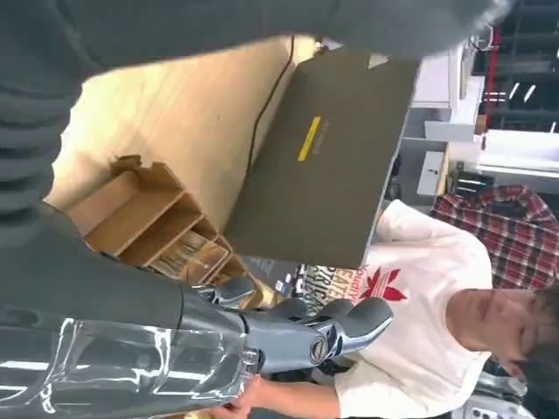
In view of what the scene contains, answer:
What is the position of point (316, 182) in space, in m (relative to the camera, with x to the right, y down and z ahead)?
(0.046, -0.033, 0.459)

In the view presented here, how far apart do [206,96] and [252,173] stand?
0.140m

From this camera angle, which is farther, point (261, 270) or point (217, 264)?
point (261, 270)

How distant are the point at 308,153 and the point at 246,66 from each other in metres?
0.163

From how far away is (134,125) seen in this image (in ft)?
1.275

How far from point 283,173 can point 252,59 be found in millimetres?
180

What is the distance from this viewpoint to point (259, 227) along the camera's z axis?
499 mm

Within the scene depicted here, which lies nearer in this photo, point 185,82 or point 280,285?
point 185,82

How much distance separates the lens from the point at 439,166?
2901mm

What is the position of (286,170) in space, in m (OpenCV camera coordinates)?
(0.010, -0.053, 0.516)

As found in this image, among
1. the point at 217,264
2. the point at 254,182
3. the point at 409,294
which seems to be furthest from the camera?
the point at 409,294

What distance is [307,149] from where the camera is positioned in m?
0.501

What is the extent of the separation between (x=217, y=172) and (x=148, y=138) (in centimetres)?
12.8

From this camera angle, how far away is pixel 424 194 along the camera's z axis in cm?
292.2

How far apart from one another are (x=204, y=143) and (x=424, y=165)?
279.9 cm

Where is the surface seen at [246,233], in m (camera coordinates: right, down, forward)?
(-0.043, 0.033, 0.513)

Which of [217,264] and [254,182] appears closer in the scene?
[217,264]

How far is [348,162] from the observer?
1.411 feet

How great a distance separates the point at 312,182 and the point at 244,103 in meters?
0.178

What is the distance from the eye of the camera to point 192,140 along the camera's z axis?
470 millimetres

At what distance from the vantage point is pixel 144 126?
0.399m

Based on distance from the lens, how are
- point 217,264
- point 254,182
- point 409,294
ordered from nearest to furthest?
point 217,264 < point 254,182 < point 409,294

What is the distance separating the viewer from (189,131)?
1.519 feet
